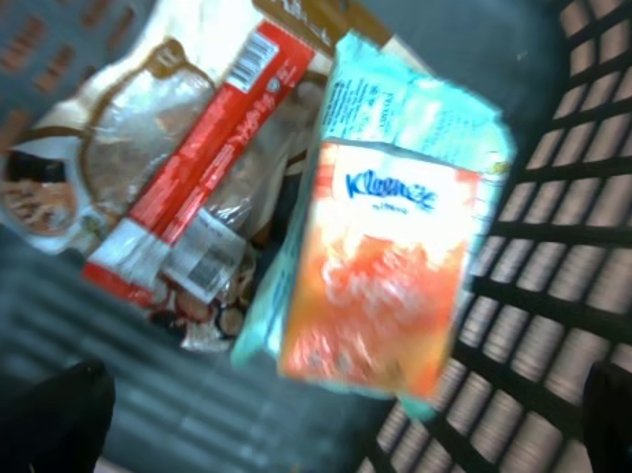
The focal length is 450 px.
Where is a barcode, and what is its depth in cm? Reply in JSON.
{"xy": [259, 52], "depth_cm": 23.9}
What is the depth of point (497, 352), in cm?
20.2
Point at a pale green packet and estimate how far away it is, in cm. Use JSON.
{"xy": [390, 106], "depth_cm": 13.7}
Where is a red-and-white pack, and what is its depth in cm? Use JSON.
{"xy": [124, 264], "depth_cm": 20.9}
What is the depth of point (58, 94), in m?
0.213
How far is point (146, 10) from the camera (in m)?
0.238
